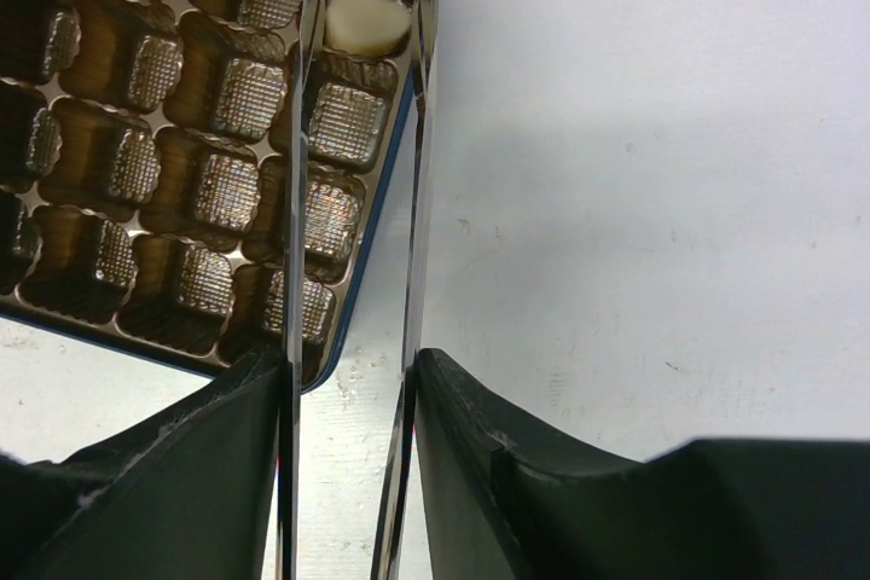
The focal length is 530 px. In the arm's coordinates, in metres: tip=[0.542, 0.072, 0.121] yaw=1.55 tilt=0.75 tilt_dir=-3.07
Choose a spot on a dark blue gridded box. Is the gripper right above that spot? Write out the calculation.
Dark blue gridded box: at (88, 206)
Where the gripper would land: (368, 299)
Gap right in the picture ≈ -0.114 m
Gap up in the picture ≈ 0.044 m
Picture right, in the arm's axes = (cos(yaw), sin(yaw)) = (cos(1.55), sin(1.55)) = (0.021, 1.000)
Picture up, in the arm's axes = (-sin(yaw), cos(yaw)) = (-1.000, 0.021)
Move = gap right * picture right + gap up * picture up = -0.114 * (0.021, 1.000) + 0.044 * (-1.000, 0.021) = (-0.046, -0.113) m
New position = tip + move = (0.542, 0.072) + (-0.046, -0.113) = (0.496, -0.041) m
Length of the move = sqrt((-0.046)^2 + (-0.113)^2) = 0.122 m
Lined up (within 0.02 m)? 0.122 >= 0.02, so no
